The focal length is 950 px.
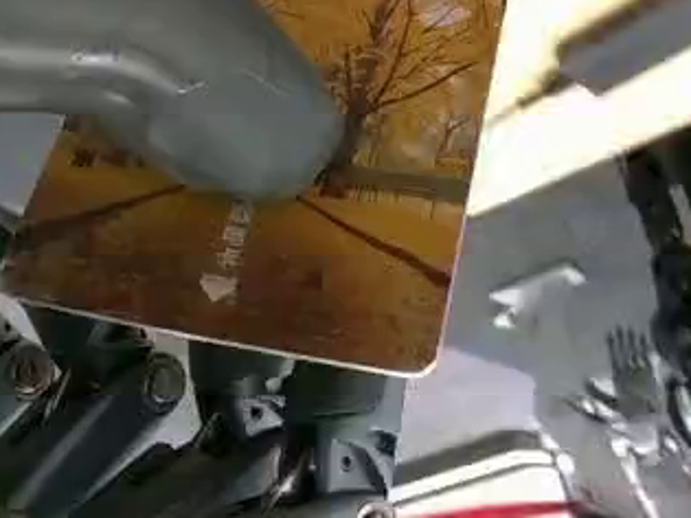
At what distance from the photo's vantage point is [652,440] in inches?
77.07

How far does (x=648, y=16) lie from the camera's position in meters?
0.442

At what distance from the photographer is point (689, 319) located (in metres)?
2.070

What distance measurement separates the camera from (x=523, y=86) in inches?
19.35

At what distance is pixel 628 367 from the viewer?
2021mm
